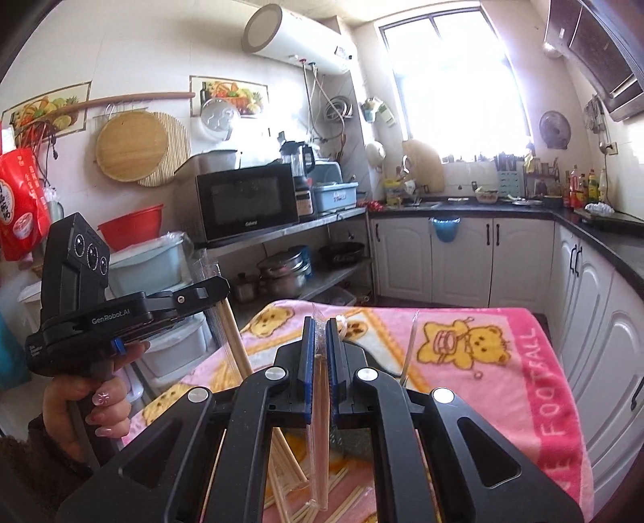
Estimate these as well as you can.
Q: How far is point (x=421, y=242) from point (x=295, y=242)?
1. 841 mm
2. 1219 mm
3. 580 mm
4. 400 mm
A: 1.
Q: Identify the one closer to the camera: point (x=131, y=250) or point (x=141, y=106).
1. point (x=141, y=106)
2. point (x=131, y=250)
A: 2.
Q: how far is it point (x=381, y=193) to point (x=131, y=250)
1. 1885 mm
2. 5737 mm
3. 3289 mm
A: 1.
